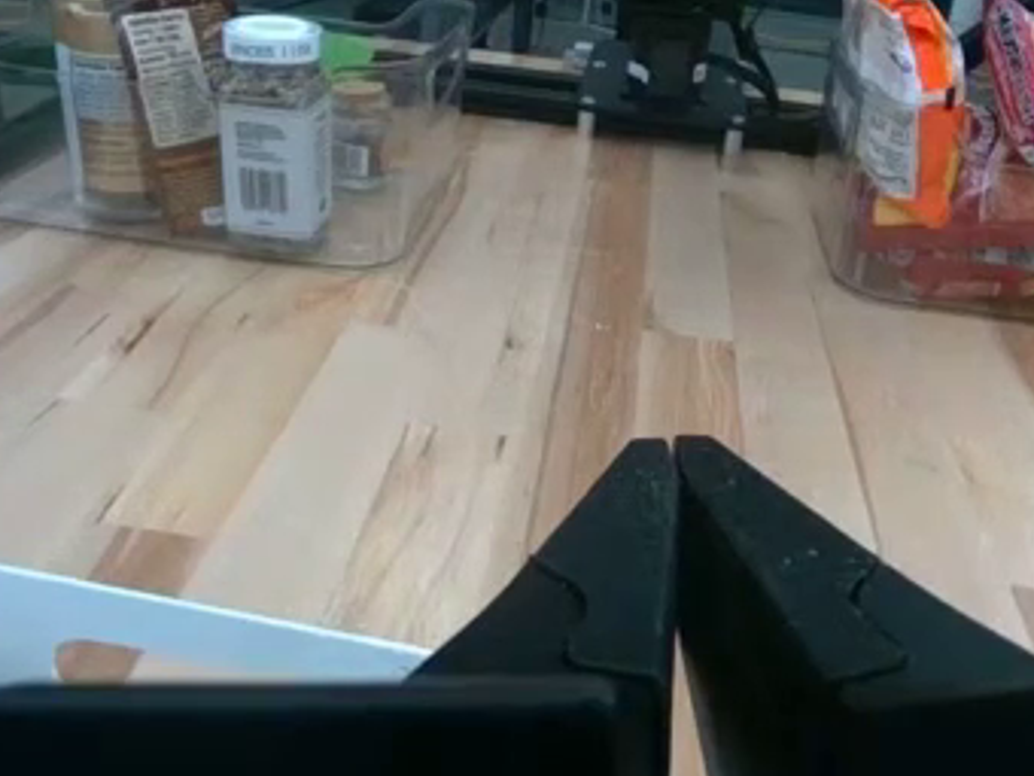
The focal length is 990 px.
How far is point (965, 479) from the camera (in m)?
0.389
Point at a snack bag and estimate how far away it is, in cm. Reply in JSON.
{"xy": [901, 62], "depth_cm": 46.9}
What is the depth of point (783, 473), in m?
0.380
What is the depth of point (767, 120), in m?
0.727
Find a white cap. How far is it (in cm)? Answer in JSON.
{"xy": [266, 41], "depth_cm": 44.1}
